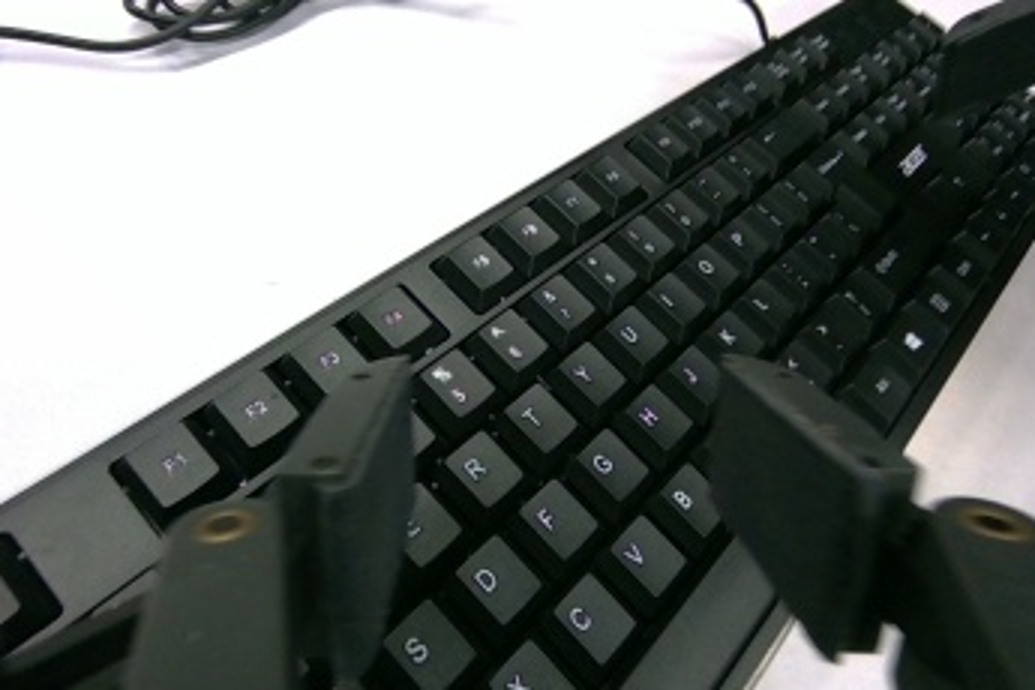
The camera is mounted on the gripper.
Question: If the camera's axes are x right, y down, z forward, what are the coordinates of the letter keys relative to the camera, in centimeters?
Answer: (2.4, 2.4, 15.1)

